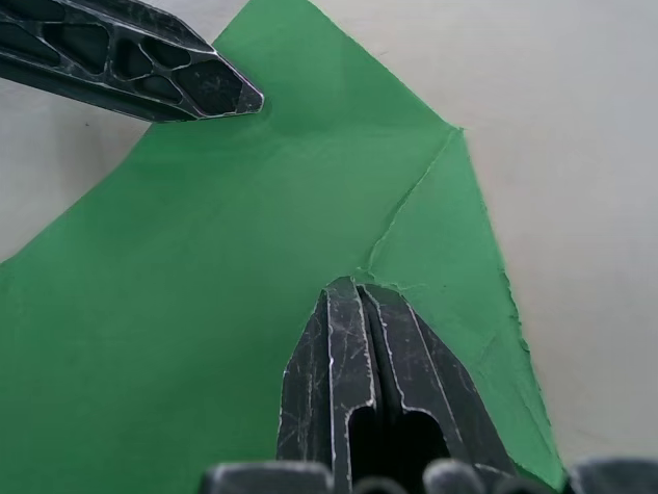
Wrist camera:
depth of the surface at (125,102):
0.112 meters
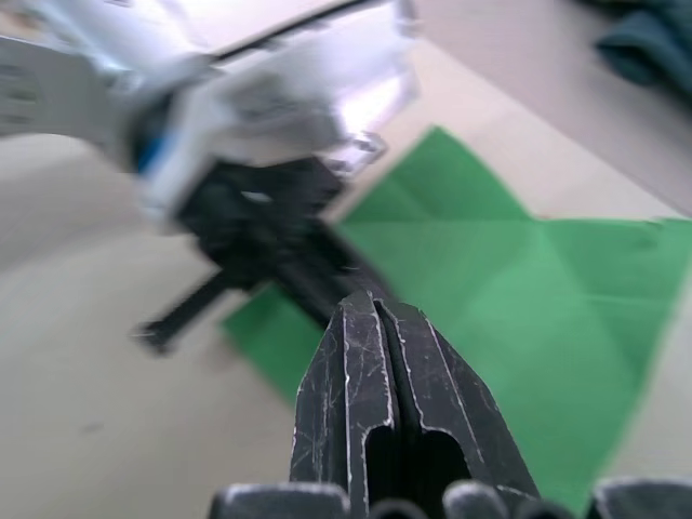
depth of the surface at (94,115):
0.150 meters
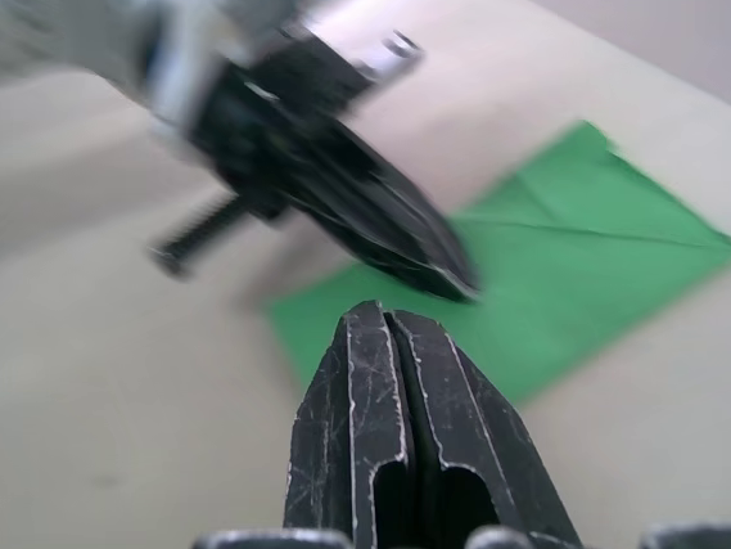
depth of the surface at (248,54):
0.151 meters
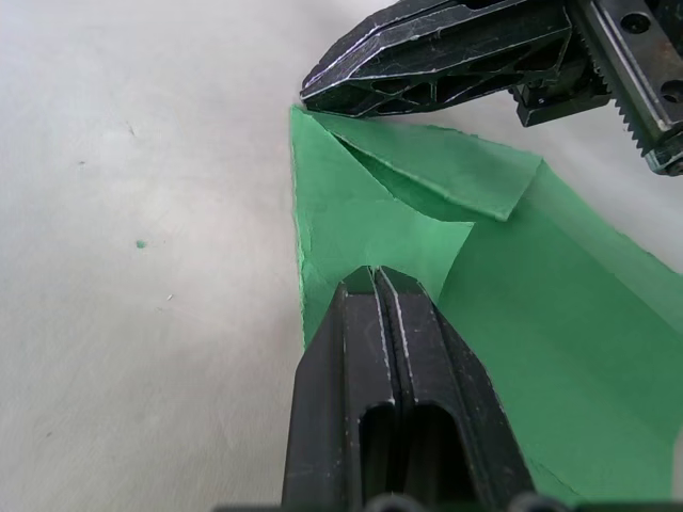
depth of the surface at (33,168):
0.099 meters
